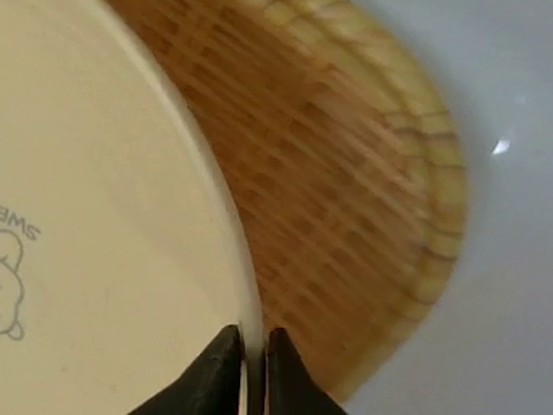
In this image, the woven plate at <329, 183> sits on the gripper's right.
For the fingertips to be even with the woven plate at <329, 183>, the arm must advance 50 millimeters.
